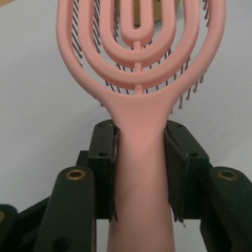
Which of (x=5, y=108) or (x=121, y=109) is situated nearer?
(x=121, y=109)

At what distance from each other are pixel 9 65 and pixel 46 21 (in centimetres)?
8.4

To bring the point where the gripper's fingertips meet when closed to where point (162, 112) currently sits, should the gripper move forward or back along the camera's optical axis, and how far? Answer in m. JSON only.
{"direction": "back", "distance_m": 0.029}

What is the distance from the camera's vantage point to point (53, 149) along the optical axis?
0.638 feet

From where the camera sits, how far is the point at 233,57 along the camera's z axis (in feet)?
0.802

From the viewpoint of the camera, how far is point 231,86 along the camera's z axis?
22.4 cm

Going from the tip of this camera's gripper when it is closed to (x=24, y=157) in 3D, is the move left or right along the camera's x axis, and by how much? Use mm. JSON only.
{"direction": "left", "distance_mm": 91}

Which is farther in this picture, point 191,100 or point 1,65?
point 1,65

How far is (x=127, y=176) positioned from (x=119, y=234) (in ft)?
0.065

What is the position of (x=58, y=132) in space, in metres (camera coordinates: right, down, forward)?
(-0.061, 0.006, 0.203)

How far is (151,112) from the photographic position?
0.276 ft

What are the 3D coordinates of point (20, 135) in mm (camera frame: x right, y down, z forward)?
(-97, 8, 203)

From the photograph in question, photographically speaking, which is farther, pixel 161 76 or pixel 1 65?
pixel 1 65

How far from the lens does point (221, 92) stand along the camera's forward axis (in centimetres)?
22.1

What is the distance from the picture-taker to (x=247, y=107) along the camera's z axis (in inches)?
8.31

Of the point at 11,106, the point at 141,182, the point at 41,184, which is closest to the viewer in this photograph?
the point at 141,182

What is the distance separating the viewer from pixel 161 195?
0.257 feet

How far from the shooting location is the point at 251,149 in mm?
190

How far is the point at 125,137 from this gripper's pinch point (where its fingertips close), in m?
0.032

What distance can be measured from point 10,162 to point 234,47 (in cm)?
25.2

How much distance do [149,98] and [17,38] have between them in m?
0.258

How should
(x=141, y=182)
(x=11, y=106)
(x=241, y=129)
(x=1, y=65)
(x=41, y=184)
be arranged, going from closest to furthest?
(x=141, y=182)
(x=41, y=184)
(x=241, y=129)
(x=11, y=106)
(x=1, y=65)

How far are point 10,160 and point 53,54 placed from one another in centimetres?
13.1

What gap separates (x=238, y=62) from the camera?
0.241 m

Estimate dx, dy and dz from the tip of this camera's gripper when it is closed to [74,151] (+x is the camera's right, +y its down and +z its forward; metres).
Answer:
(-0.048, 0.014, 0.079)

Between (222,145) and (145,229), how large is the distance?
13.8 centimetres

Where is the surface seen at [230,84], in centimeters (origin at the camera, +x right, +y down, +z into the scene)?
(10.1, -4.0, 22.6)
